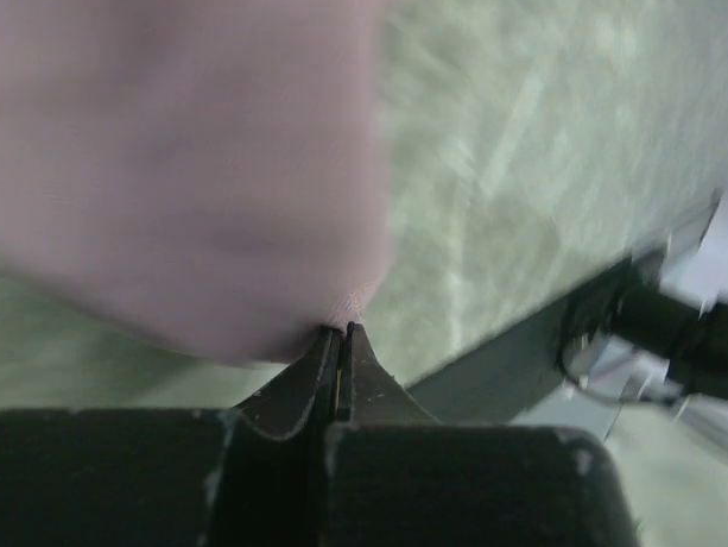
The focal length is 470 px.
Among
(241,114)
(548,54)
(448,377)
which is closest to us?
(241,114)

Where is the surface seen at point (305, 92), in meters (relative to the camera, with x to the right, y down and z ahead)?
(-0.016, -0.048, 0.124)

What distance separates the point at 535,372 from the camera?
39.2 centimetres

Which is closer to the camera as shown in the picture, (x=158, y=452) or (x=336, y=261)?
(x=158, y=452)

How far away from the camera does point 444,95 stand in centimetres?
17.6

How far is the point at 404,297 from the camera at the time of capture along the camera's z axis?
0.217 meters

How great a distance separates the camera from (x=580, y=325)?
0.396 m

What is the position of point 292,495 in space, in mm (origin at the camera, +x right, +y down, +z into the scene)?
(-8, 26, 53)

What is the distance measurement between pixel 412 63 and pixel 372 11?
0.028 m

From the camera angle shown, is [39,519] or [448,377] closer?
[39,519]

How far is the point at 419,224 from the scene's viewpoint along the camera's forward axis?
201mm

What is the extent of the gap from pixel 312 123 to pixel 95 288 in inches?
2.83

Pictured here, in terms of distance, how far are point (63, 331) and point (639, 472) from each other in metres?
0.941

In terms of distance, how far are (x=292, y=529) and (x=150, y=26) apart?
0.101 meters

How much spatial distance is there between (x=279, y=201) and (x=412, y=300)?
0.350ft

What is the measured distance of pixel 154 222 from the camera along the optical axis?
0.388ft

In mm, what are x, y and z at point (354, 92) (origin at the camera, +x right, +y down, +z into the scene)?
(-3, -53, 135)

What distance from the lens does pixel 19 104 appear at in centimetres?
9.2

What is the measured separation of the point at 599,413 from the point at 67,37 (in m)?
0.752

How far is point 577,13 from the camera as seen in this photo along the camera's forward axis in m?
0.211

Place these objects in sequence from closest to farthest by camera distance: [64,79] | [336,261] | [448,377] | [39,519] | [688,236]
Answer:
1. [39,519]
2. [64,79]
3. [336,261]
4. [448,377]
5. [688,236]

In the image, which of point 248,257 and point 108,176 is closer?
point 108,176

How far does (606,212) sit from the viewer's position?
344 millimetres
